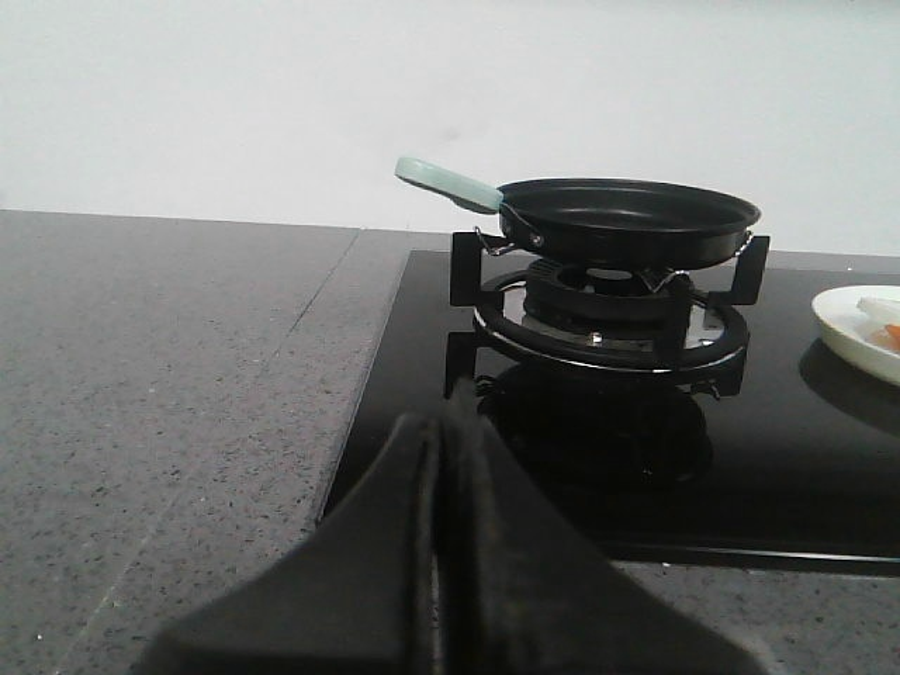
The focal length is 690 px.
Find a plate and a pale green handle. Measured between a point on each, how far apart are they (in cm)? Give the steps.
Plate: pixel (869, 350), depth ~ 38.3 cm
Pale green handle: pixel (470, 193), depth ~ 36.8 cm
Offset in the image plane ~ 23.6 cm
Depth offset = 38.3 - 36.8 = 1.5 cm
Total distance = sqrt(offset in the image plane**2 + depth offset**2) = sqrt(23.6**2 + 1.5**2) = 23.6 cm
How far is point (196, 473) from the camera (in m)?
0.29
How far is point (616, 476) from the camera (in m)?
0.29
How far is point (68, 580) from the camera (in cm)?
22.9
